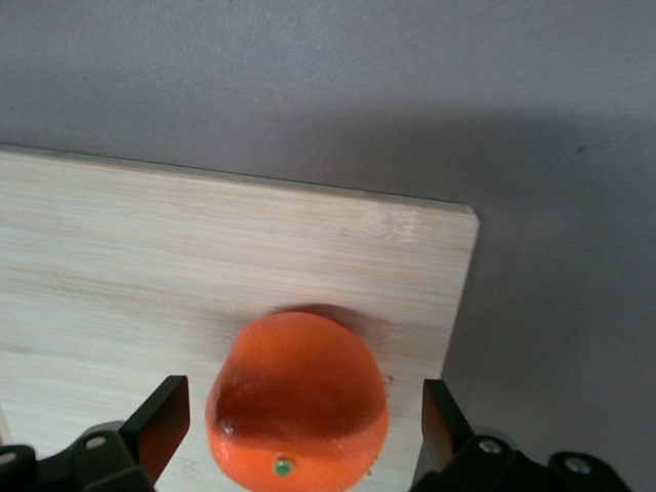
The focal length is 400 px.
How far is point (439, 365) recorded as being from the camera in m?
0.190

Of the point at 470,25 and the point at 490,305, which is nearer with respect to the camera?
the point at 470,25

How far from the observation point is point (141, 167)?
0.176m

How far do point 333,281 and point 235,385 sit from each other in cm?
6.2

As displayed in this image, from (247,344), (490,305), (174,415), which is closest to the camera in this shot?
(174,415)

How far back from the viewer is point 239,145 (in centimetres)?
17.3

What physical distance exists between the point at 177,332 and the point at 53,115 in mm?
115

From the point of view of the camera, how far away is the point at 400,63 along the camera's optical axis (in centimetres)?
15.5

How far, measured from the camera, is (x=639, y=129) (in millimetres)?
155

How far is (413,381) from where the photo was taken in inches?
7.67

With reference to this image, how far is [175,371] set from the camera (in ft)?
0.684

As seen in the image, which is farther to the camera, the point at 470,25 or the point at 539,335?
the point at 539,335

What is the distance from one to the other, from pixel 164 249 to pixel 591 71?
19.2cm

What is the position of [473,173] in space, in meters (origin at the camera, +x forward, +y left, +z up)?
(0.167, -0.060, 0.032)

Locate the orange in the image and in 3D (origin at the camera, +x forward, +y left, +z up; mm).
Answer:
(298, 405), at (138, 11, -54)

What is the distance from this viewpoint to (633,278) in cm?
17.6

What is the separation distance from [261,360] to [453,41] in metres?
0.141

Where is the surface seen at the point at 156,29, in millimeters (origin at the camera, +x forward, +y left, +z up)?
(160, 71, 90)
